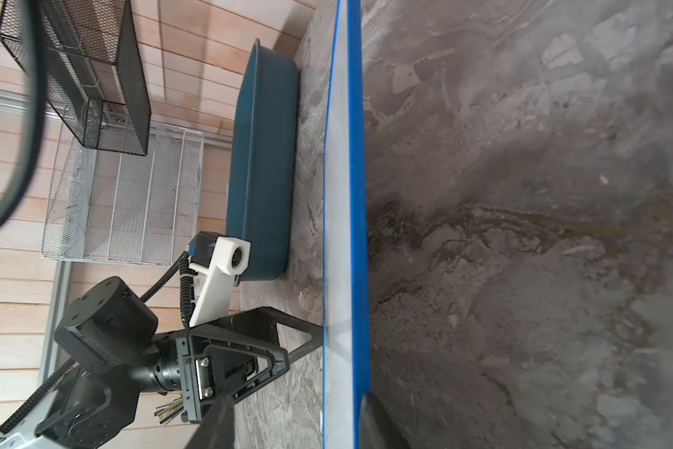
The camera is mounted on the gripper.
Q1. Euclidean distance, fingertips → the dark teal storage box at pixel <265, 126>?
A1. 16.0in in a straight line.

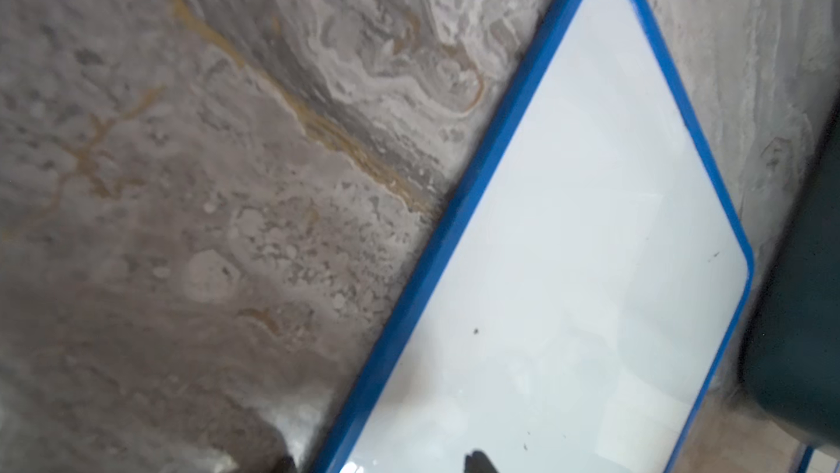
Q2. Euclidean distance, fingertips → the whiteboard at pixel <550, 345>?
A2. 2.8in in a straight line.

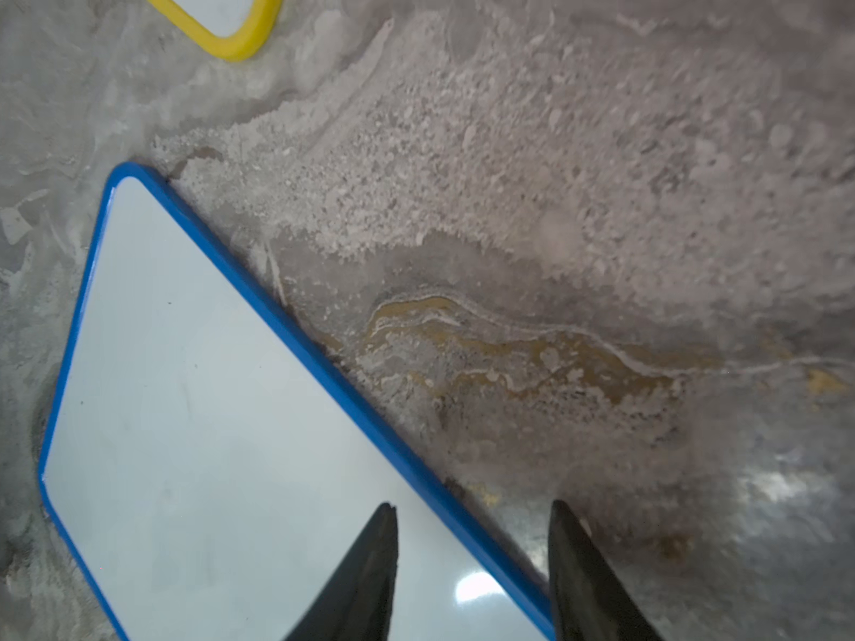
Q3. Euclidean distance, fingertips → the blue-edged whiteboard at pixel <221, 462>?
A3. 4.8in in a straight line.

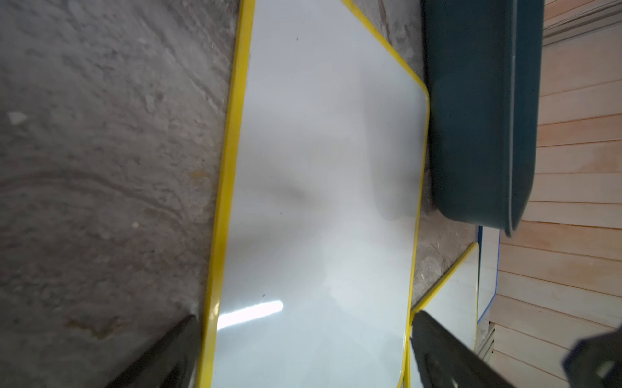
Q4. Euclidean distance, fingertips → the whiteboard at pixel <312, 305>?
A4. 1.9in in a straight line.

